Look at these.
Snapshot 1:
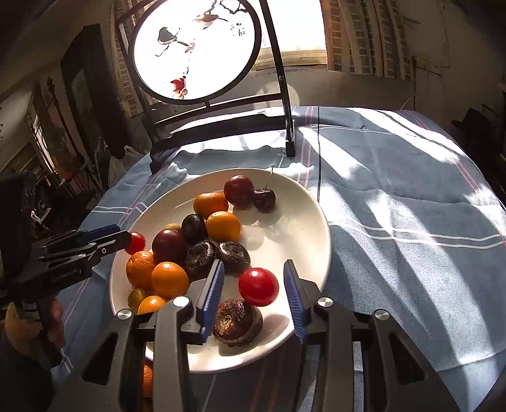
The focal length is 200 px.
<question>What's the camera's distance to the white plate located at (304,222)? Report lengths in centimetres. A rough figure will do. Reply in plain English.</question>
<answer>Roughly 20 cm from the viewpoint.</answer>
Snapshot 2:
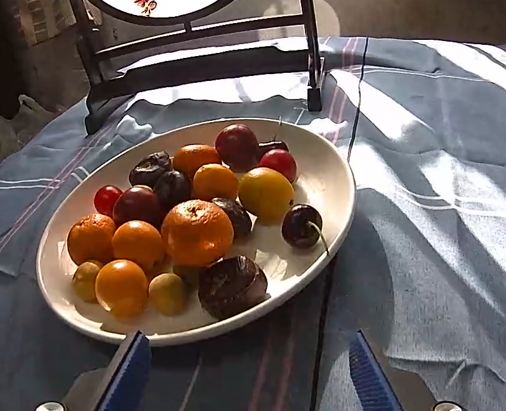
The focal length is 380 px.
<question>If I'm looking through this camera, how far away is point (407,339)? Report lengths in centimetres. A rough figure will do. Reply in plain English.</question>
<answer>20 cm or so.</answer>
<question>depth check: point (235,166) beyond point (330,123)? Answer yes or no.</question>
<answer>no</answer>
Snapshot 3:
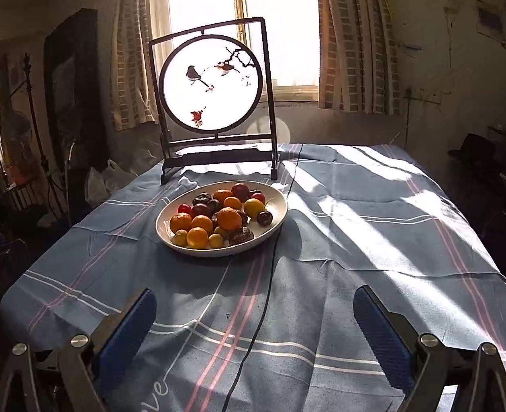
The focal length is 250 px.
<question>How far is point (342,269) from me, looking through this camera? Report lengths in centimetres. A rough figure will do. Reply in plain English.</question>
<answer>Close to 33 cm.</answer>
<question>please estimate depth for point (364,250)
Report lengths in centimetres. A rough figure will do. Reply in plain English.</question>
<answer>Estimated at 37 cm.</answer>
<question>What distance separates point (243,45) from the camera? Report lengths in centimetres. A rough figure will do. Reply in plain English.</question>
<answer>Close to 59 cm.</answer>
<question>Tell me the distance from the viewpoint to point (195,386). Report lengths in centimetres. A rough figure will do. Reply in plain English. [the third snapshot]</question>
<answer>Close to 19 cm.</answer>
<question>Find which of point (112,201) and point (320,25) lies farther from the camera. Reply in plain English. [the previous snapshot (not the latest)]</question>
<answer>point (320,25)</answer>
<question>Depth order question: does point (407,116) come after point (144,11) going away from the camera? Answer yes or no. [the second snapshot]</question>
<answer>no</answer>
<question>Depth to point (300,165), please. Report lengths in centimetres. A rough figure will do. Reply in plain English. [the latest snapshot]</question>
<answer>It's roughly 74 cm from the lens.</answer>
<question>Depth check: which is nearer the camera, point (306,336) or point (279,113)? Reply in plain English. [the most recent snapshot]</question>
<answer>Should be point (306,336).</answer>
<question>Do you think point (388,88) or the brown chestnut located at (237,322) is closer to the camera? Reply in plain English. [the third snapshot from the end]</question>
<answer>That would be the brown chestnut located at (237,322).</answer>
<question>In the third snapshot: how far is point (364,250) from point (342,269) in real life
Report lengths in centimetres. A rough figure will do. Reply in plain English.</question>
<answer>approx 7 cm</answer>
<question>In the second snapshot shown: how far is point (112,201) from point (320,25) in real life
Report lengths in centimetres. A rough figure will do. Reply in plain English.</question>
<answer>Around 102 cm.</answer>
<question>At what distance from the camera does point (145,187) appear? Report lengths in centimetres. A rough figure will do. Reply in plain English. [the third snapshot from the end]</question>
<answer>Depth: 39 cm.</answer>
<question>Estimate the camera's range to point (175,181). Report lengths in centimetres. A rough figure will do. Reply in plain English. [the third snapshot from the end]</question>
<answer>Roughly 36 cm.</answer>
